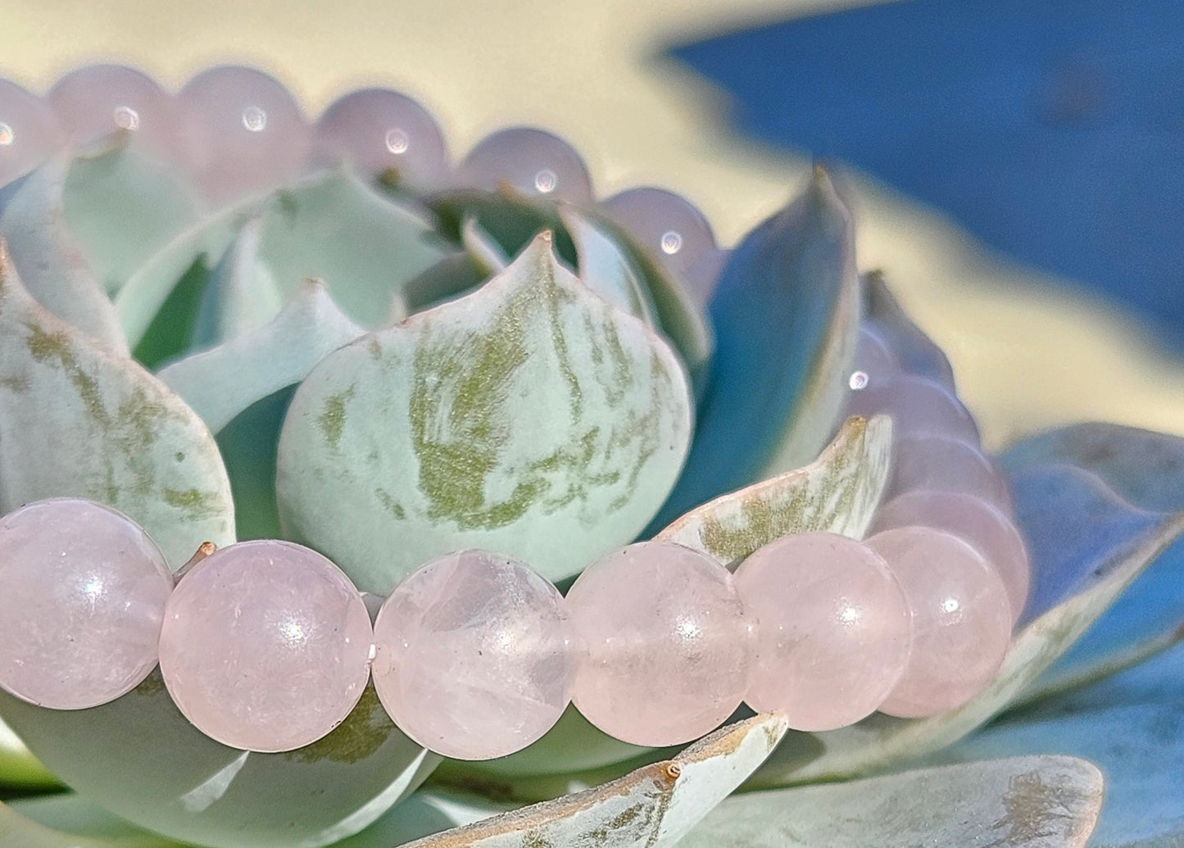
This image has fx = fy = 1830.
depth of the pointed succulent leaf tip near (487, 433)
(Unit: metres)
0.076 m
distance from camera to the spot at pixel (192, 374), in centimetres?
7.8 cm
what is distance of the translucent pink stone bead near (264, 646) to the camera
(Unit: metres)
0.069 m
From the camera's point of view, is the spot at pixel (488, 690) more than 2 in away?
yes
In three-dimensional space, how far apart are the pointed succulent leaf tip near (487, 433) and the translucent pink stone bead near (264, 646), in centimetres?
1.3 cm
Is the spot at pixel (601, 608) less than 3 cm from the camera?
no
